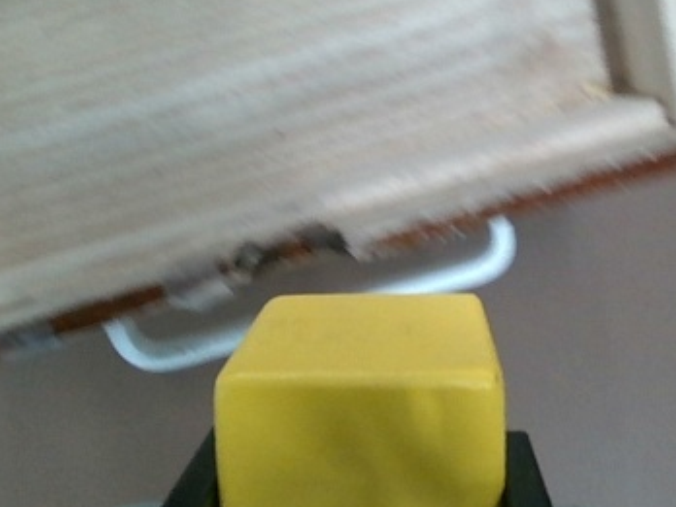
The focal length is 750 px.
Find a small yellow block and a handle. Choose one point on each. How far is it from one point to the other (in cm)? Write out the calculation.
Small yellow block: pixel (362, 403), depth: about 12.8 cm
Handle: pixel (154, 354), depth: about 29.5 cm
Difference in the image plane: about 10.0 cm
Depth difference = 29.5 - 12.8 = 16.7 cm
Total distance = sqrt(difference in the image plane^2 + depth difference^2) = sqrt(10.0^2 + 16.7^2) = 19.5 cm
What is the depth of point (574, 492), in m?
0.49
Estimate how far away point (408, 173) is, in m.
0.29
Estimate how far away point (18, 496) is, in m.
0.46
